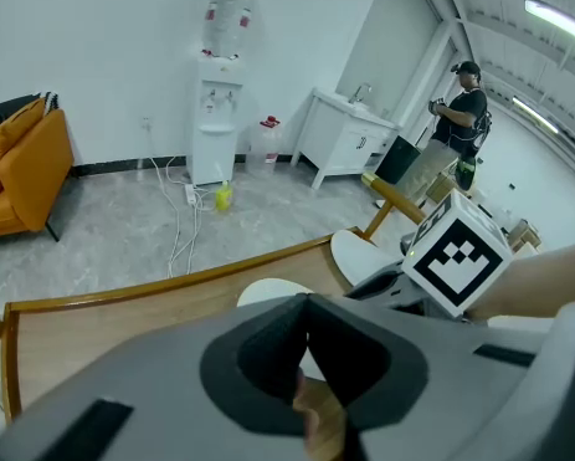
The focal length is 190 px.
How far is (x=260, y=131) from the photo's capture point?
1.30 meters

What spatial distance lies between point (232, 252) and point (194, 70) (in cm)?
106.2

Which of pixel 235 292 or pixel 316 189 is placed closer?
pixel 235 292

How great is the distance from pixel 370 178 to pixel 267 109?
1346 mm

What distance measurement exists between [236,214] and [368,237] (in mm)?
980

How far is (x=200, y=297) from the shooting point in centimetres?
24.0

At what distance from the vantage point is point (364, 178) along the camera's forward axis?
385mm

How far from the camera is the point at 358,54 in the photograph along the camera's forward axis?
4.144ft

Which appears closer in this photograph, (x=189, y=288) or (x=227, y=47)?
(x=189, y=288)

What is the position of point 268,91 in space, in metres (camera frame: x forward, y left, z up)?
(1.207, 0.162, 1.070)

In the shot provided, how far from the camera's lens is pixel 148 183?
3.763 ft

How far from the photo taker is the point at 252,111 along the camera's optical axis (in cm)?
128.6

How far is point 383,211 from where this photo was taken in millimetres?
370

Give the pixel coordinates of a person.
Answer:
(458, 118)

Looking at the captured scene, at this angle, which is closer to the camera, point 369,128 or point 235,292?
point 235,292

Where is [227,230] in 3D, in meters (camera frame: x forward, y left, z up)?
(1.132, 0.364, -0.005)

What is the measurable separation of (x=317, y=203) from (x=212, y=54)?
1.31 metres

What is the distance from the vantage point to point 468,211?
0.343 ft
